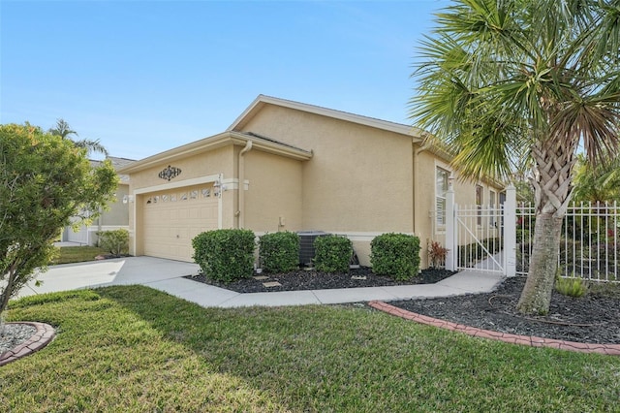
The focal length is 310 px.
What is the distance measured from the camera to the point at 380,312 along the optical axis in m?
5.40

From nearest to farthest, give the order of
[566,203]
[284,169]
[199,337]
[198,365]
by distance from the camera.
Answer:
[198,365], [199,337], [566,203], [284,169]

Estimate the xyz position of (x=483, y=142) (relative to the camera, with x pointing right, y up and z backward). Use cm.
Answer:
(348, 127, -622)

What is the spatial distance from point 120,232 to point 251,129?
7.71 metres

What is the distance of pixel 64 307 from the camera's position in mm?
5676

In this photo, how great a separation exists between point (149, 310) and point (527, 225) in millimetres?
17830

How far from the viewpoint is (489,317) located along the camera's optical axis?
5145mm

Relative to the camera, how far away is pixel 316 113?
1096 centimetres

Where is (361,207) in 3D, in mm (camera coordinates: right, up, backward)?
(1655, -46, -9922)

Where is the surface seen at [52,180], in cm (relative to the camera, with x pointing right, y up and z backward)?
(-367, 37, -444)

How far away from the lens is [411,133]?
855 centimetres

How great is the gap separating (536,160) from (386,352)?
436 cm

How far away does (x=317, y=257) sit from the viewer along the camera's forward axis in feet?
29.6

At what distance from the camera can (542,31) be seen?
474 centimetres

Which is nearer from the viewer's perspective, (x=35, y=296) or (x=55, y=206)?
(x=55, y=206)

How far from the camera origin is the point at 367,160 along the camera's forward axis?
32.3 feet

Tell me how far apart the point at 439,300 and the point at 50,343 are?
6433 mm

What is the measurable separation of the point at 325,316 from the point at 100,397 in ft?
10.1

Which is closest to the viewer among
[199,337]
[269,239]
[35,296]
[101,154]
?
[199,337]

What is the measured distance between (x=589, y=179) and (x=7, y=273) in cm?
1987

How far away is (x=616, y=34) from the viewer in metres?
3.97

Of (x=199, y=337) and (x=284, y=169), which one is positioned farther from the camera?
(x=284, y=169)

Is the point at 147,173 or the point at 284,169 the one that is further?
the point at 147,173
